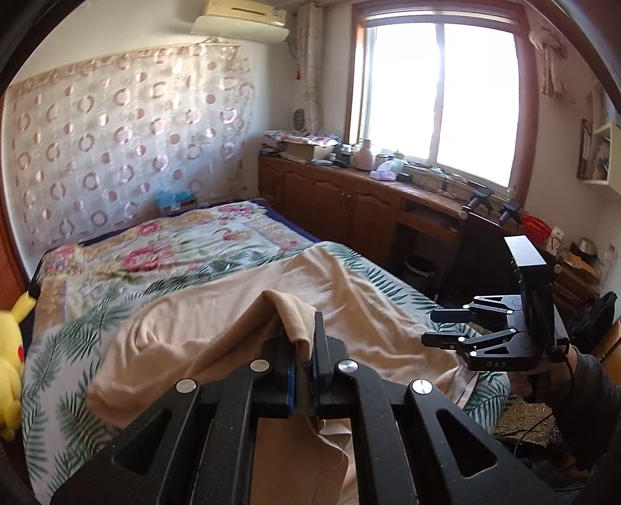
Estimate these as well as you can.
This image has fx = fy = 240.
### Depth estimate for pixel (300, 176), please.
177 cm.

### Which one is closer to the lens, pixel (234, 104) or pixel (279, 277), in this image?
Pixel (279, 277).

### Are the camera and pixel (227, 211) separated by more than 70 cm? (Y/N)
Y.

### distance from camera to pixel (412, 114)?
139 cm.

